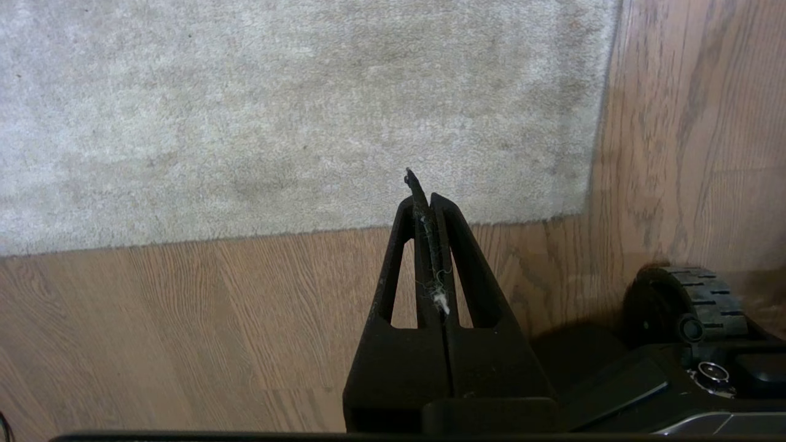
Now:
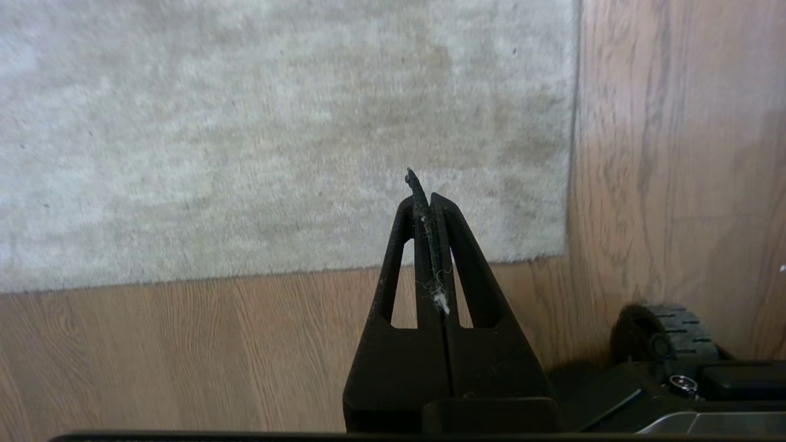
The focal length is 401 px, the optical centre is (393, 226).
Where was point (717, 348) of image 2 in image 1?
[747, 322]
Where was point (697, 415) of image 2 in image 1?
[731, 416]
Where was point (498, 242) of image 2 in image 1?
[510, 201]
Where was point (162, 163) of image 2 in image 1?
[114, 112]
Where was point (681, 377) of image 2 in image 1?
[711, 364]
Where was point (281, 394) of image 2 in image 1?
[277, 354]
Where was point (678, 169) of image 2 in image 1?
[728, 113]
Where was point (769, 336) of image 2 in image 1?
out of view
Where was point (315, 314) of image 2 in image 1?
[307, 276]
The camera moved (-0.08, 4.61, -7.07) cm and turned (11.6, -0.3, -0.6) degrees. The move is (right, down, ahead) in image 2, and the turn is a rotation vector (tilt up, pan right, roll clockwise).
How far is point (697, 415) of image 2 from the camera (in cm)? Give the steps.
Match in image 1: (731, 416)
Lens distortion: small
With the camera's turn undone = (731, 416) rotated by (-11.6, 0.3, 0.6) degrees = (777, 533)
Shift in y = 533 - 415 = 118 px
Pixels from centre = 533 - 226 = 307 px
Depth = (focal length · move down - pixels from centre · move ahead) / shift = (401 · 4.61 - 307 · (-7.07)) / 118 = (1848.61 - (-2170.49)) / 118 = 4019.1 / 118 = 34.1 cm
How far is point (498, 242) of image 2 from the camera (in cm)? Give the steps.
Match in image 1: (510, 201)
Lens distortion: small
With the camera's turn undone = (510, 201) rotated by (-11.6, 0.3, 0.6) degrees = (513, 284)
Shift in y = 284 - 242 = 42 px
Pixels from centre = 284 - 226 = 58 px
Depth = (focal length · move down - pixels from centre · move ahead) / shift = (401 · 4.61 - 58 · (-7.07)) / 42 = (1848.61 - (-410.06)) / 42 = 2258.67 / 42 = 53.8 cm
